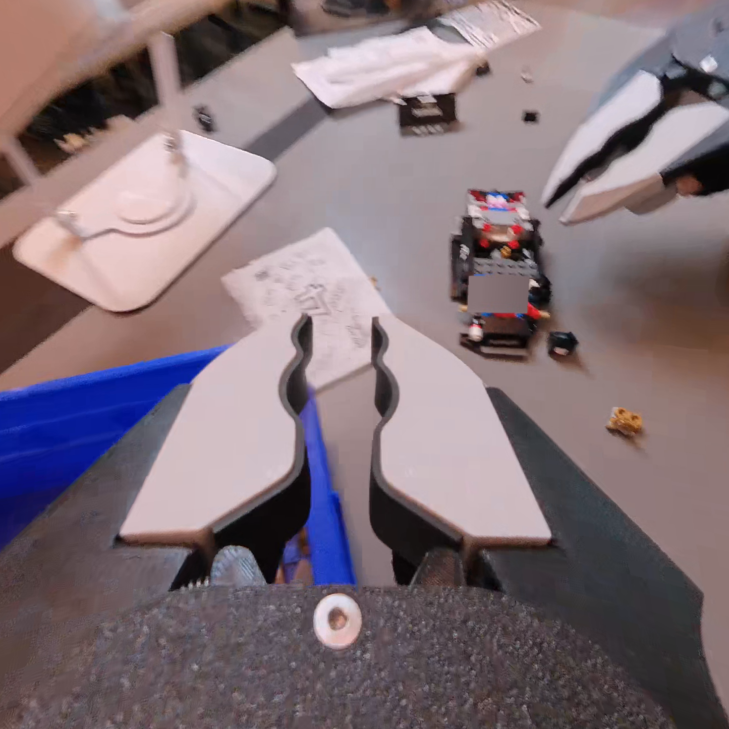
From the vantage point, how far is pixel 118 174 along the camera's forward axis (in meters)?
0.40

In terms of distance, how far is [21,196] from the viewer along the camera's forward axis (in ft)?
1.30

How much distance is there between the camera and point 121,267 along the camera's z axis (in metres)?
0.35

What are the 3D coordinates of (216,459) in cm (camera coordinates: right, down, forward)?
(-2.8, 1.7, 7.4)

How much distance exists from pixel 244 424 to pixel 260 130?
1.552 feet

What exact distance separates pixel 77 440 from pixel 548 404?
11.78 inches

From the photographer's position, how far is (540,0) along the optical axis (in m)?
0.69

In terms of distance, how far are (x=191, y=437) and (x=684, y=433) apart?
31.7 centimetres

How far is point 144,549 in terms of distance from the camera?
0.197ft

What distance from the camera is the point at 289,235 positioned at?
1.205ft

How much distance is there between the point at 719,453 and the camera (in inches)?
10.67

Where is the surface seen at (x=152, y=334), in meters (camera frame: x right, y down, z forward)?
(-0.175, -0.026, 0.317)

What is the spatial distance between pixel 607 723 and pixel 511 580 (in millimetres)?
17

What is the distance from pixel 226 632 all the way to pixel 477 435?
0.06 m

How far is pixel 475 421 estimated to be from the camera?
0.09 meters

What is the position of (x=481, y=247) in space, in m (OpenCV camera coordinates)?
(0.099, -0.101, 0.342)

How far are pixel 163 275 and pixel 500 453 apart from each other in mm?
346

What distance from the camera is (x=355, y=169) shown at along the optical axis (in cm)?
40.9
